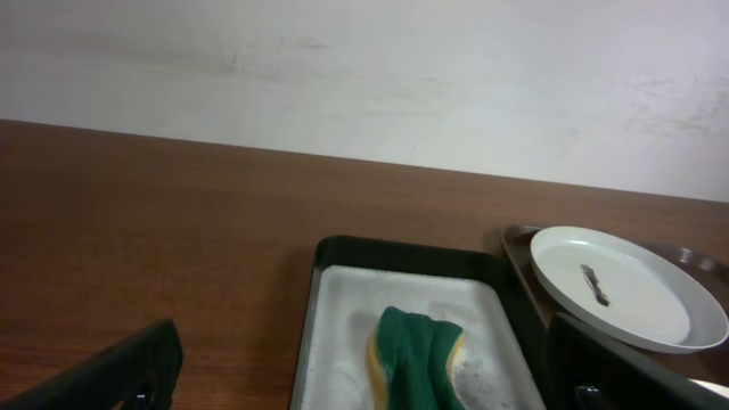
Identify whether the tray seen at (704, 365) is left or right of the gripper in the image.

right

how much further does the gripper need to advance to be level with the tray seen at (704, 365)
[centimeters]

16.7

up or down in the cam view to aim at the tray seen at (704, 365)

down

